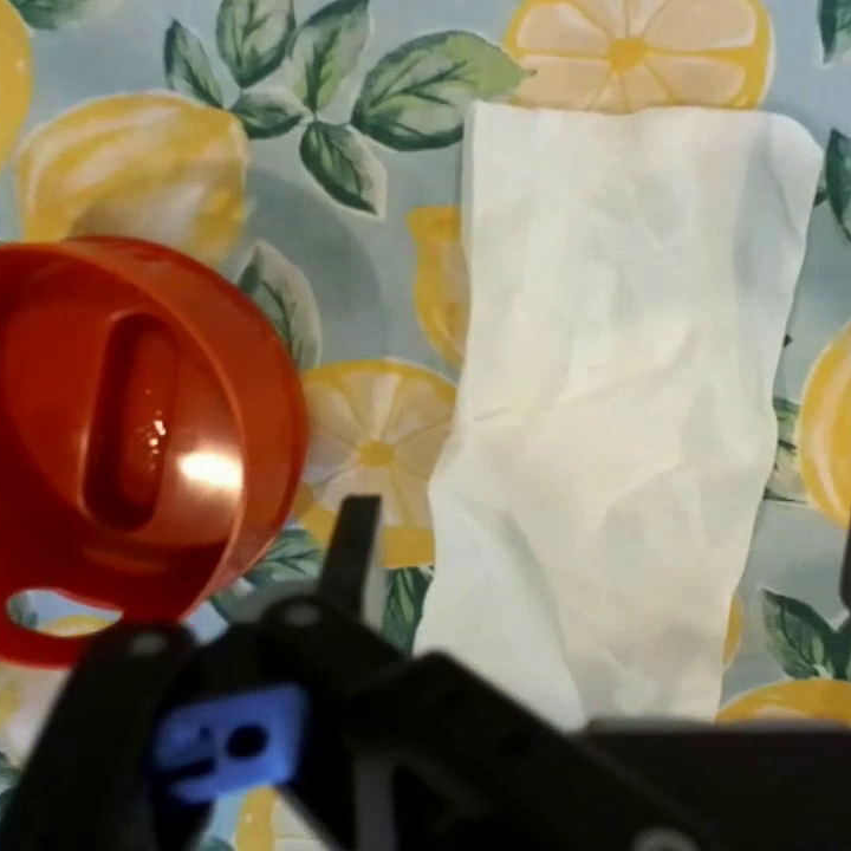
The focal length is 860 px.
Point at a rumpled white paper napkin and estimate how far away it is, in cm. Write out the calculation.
Pixel: (621, 377)
Opposite edges: (458, 400), (776, 432)
Span in the image = sqrt((776 - 458)^2 + (432 - 400)^2) = 320 px
Physical span: about 9.7 cm
Distance = focal length * physical span / span in the image = 860 * 9.7 / 320 = 26.1 cm
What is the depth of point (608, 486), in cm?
27.4
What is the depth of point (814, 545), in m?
0.282
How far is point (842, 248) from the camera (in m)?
0.262
